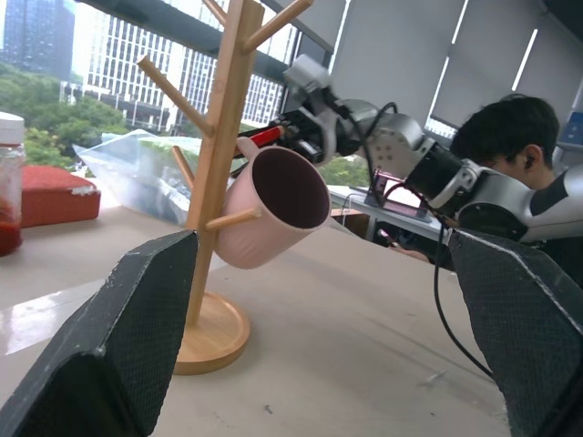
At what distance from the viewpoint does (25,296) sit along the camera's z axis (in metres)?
0.321

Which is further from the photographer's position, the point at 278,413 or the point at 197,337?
the point at 197,337

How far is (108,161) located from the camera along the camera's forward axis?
0.580m

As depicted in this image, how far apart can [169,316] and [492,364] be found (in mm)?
72

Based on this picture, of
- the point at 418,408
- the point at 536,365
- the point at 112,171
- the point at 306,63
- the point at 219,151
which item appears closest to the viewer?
the point at 536,365

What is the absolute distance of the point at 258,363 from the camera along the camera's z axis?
31.4 centimetres

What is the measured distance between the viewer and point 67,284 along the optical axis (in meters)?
0.355

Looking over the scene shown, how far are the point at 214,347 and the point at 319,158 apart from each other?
201 mm

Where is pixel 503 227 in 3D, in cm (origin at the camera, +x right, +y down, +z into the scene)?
(20.9, 0.6, 35.4)

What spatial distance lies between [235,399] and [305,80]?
29.9 cm

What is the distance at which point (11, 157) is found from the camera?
1.169 ft

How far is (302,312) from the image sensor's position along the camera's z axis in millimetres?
420

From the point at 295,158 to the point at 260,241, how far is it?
77 millimetres

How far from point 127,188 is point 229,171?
39.1cm

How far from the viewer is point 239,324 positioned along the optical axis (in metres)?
0.346

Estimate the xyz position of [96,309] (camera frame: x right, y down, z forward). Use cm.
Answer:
(-3.3, 1.5, 6.1)

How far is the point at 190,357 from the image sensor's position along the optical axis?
0.283 m

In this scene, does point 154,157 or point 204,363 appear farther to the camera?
point 154,157

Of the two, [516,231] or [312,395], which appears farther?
[516,231]

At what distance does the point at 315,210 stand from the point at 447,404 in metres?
0.214

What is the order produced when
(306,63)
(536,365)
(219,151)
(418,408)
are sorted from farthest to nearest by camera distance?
(306,63), (418,408), (219,151), (536,365)

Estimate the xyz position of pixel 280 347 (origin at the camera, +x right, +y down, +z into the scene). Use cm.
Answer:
(-1.1, 12.2, 34.5)

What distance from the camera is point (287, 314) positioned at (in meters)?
0.409
